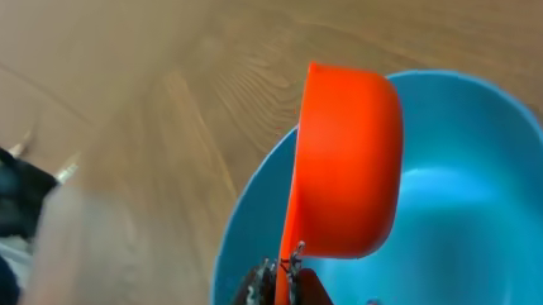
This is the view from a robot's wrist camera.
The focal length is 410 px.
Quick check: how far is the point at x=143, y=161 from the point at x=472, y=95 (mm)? 585 mm.
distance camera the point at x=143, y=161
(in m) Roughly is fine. 0.68 m.
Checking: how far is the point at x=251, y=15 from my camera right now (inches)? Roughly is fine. 29 in.
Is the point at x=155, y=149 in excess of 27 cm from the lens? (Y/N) Y.
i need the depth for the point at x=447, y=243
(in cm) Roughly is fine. 21 cm.
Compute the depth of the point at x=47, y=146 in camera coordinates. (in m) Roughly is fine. 0.93 m.
